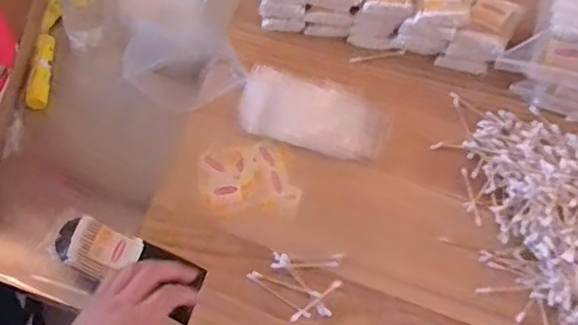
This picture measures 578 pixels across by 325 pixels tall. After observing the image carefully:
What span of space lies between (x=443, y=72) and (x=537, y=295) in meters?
0.289

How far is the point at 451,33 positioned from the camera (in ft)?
2.492

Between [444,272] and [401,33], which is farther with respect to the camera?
[401,33]

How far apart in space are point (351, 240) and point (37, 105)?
0.453 m

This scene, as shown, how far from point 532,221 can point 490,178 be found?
0.241 ft

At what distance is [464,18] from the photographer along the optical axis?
753 mm

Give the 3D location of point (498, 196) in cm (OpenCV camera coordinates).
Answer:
(22.3, 3.4, 74.3)

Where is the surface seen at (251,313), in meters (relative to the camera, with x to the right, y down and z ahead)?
(-0.046, 0.158, 0.648)

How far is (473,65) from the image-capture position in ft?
2.730

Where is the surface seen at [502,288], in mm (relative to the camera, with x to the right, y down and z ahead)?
(208, 126, 695)

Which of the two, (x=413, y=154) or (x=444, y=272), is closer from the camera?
(x=444, y=272)

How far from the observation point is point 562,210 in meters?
0.679

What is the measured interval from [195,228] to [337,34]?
0.337m

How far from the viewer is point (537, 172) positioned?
72.4cm

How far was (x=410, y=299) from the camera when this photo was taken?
0.683 metres

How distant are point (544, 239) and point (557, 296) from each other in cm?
5.6

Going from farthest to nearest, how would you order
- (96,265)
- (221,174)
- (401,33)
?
(401,33), (221,174), (96,265)

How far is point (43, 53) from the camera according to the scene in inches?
31.98

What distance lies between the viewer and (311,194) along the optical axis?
72.0 cm

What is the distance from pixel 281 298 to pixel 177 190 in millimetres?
164

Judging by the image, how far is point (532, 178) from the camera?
71.2 cm

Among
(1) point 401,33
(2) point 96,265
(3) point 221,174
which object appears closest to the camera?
(2) point 96,265
